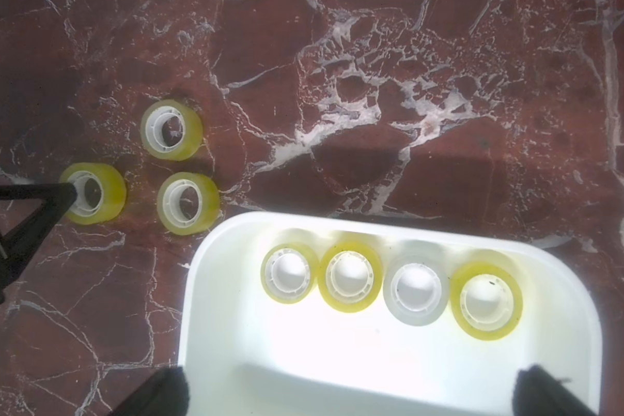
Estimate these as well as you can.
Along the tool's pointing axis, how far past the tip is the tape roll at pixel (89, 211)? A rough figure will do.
7 in

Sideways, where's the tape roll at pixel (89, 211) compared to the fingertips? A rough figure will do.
8 in left

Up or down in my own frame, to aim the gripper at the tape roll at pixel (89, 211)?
down

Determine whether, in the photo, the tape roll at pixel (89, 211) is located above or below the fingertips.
above

